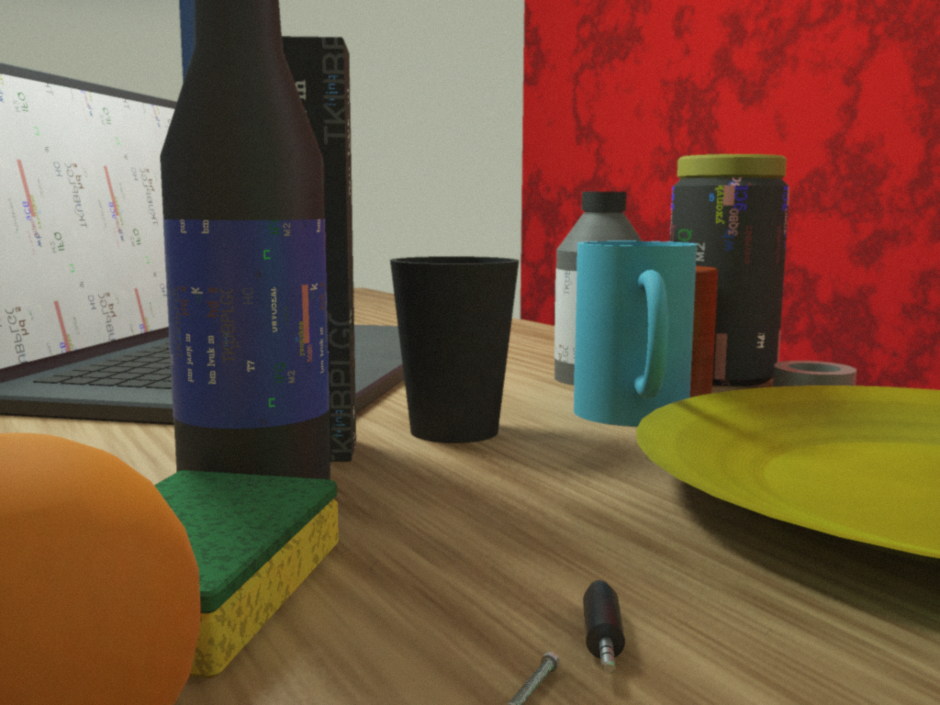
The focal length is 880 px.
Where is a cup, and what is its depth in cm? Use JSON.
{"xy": [454, 342], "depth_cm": 43.7}
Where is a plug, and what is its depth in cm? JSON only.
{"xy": [603, 624], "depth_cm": 23.6}
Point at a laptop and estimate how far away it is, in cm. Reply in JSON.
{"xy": [98, 257], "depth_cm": 65.3}
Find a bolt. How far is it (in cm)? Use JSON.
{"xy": [536, 678], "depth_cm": 22.1}
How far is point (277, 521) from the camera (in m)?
0.27
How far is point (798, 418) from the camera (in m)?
0.46
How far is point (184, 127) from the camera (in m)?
0.31
